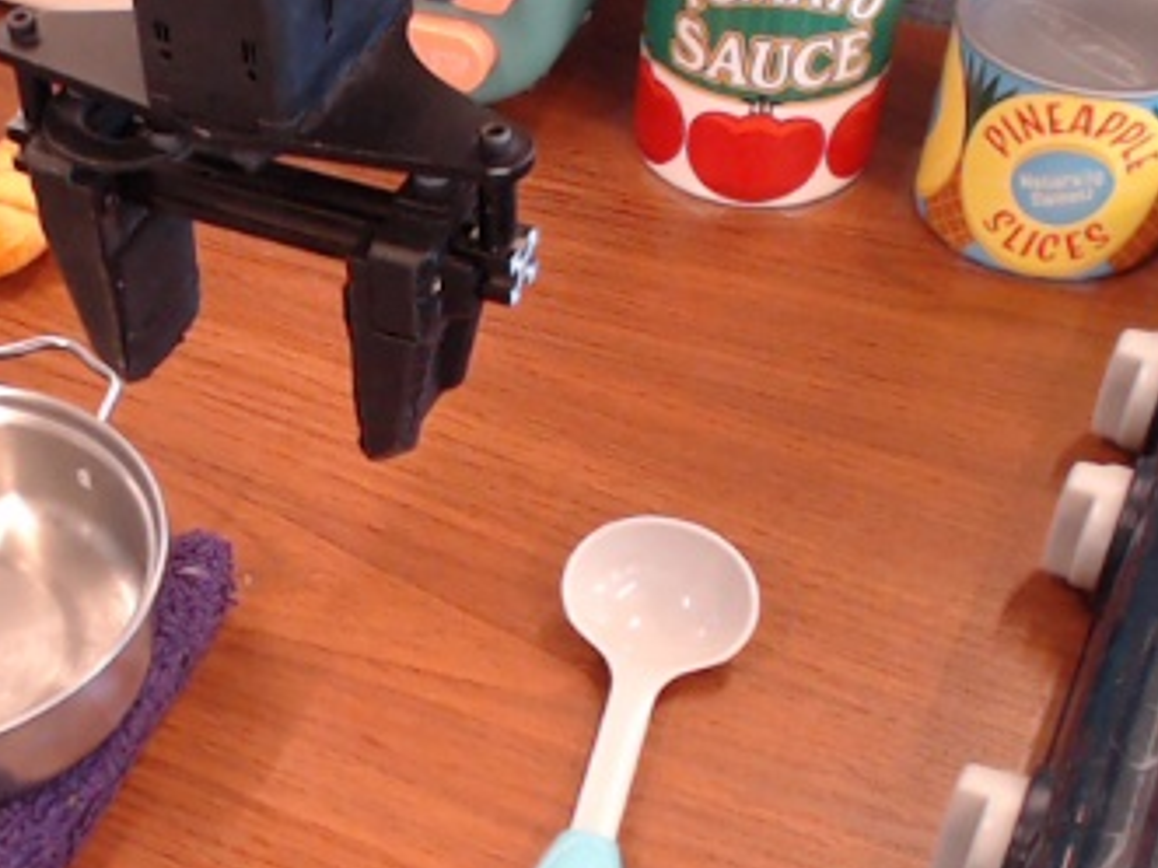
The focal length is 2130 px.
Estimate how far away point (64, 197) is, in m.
0.376
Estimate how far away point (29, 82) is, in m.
0.378
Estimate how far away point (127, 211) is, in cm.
38.5
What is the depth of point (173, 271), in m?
0.406
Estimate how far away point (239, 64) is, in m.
0.337
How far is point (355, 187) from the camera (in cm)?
36.3
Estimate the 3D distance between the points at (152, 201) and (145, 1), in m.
0.048
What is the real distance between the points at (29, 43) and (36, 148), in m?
0.018
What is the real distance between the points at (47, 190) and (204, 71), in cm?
4.7
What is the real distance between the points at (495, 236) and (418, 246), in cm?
1.3
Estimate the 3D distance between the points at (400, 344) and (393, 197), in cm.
2.5
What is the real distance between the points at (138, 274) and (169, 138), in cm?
2.9
